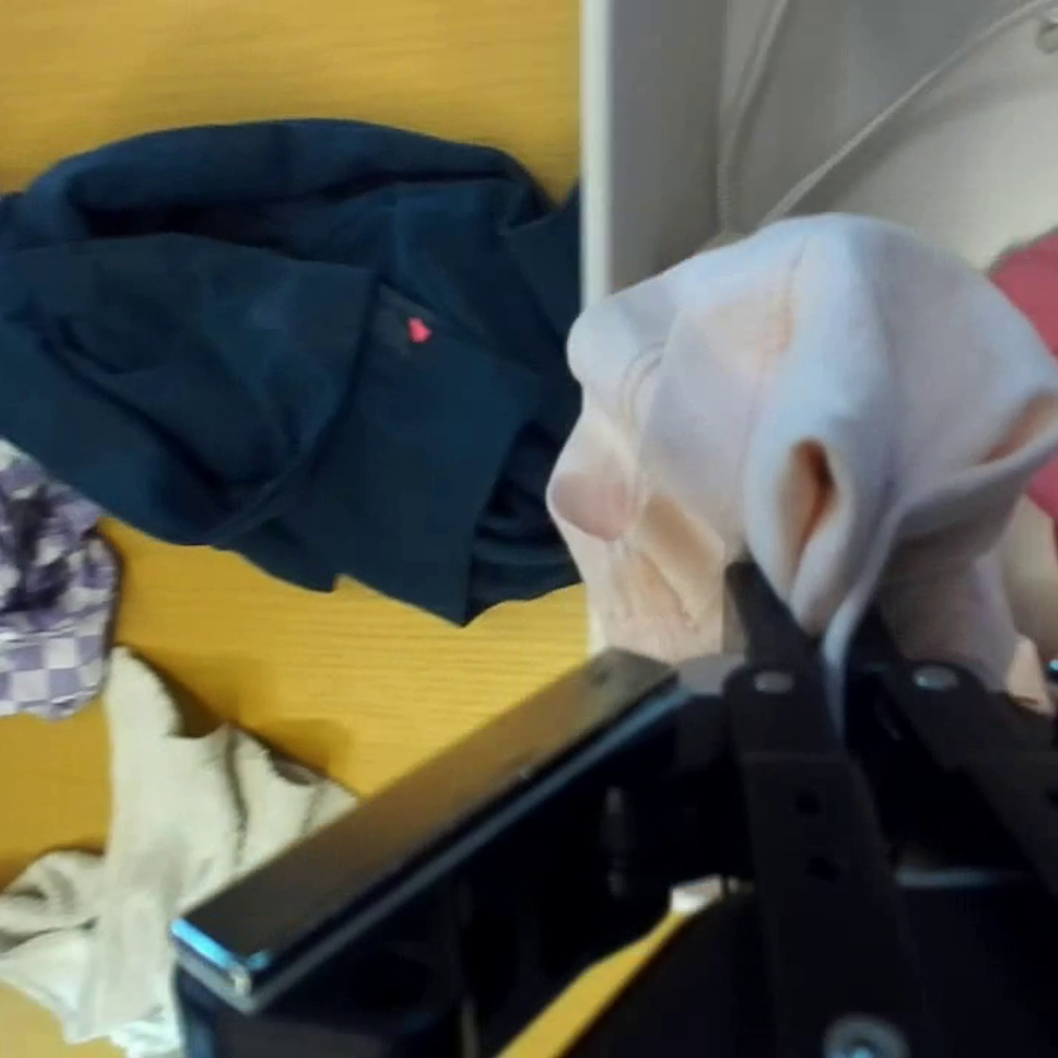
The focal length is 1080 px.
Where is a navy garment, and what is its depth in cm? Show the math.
Pixel: (252, 318)
Edge pixels: (200, 543), (298, 120)
Apparent size = sqrt((298 - 200)**2 + (543 - 120)**2) = 434 px
True size ~ 16.0 cm
Depth = focal length * true size / apparent size = 1080 * 16.0 / 434 = 39.8 cm
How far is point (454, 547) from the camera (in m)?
0.381
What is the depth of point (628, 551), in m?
0.179
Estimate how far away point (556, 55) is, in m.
0.396
